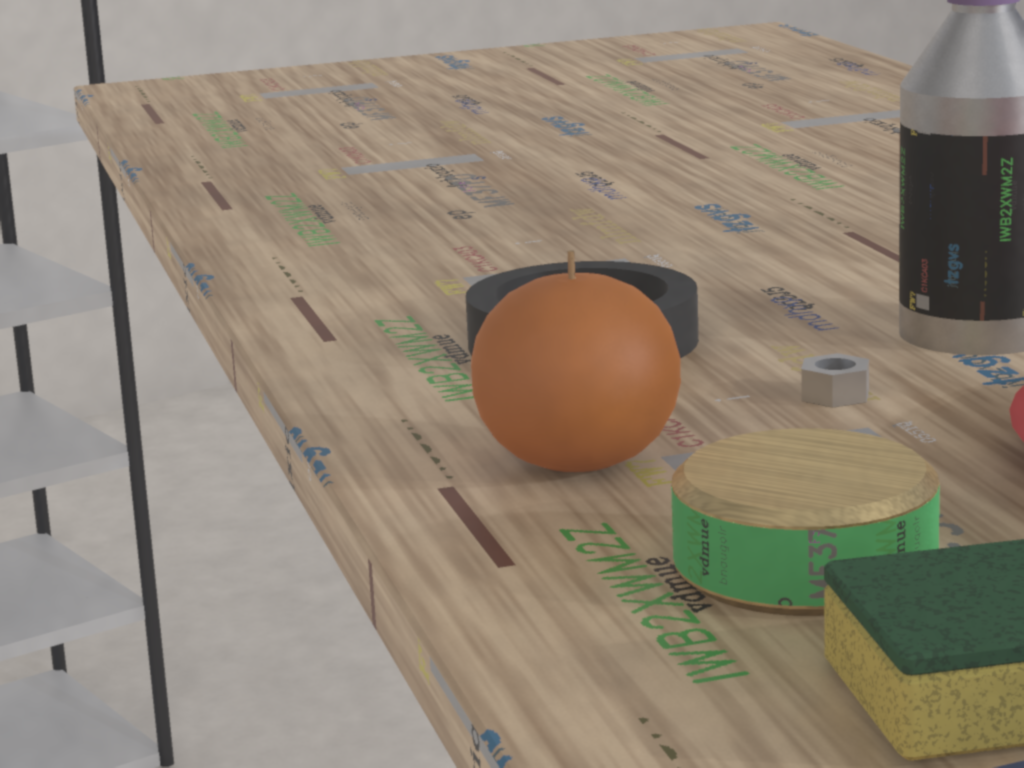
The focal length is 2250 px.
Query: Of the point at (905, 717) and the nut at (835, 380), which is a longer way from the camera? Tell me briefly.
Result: The nut at (835, 380) is deeper.
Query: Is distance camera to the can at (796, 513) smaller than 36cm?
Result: no
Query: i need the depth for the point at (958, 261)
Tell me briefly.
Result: Roughly 93.3cm.
